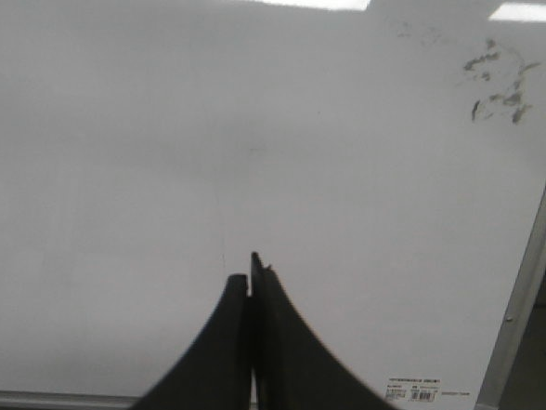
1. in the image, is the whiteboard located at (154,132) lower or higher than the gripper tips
Higher.
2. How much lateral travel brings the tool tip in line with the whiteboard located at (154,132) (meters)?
0.071 m to the left.
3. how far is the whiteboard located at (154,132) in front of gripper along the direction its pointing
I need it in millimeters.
About 225 mm.
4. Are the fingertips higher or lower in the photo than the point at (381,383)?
Higher.
